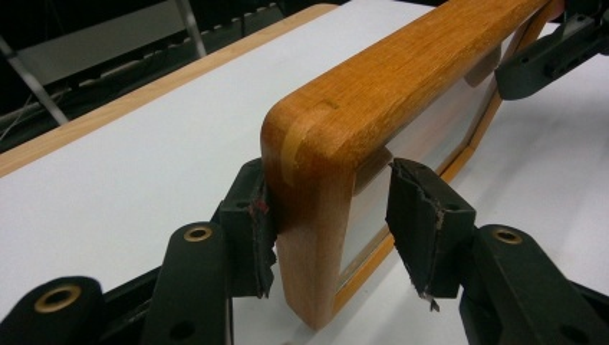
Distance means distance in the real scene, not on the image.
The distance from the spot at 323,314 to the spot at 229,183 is 14.3 cm.
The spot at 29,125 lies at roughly 161.3 cm from the camera.
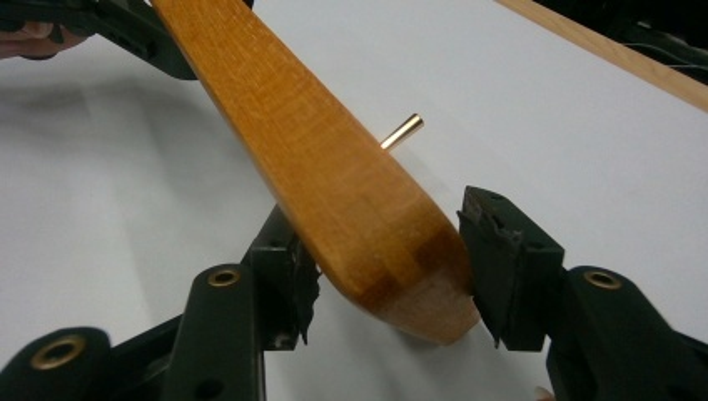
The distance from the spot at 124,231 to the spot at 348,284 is 16.3 cm.
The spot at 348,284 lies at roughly 6.3 cm from the camera.
